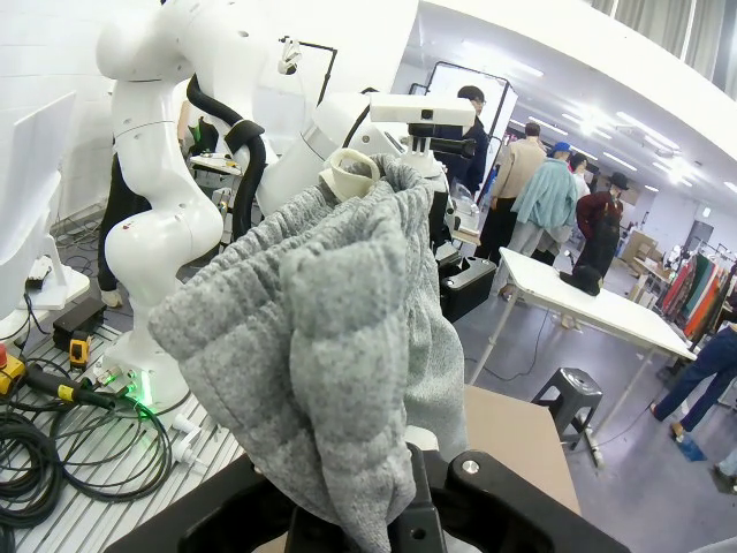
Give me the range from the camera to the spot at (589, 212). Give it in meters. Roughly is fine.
about 3.51 meters
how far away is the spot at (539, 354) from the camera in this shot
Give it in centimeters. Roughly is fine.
about 326 centimeters
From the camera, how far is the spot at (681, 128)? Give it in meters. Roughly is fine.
about 3.60 meters
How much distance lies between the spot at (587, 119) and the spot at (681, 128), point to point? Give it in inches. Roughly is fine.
about 66 inches
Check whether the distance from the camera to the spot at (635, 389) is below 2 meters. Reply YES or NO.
NO
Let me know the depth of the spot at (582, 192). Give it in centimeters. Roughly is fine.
about 374 centimeters
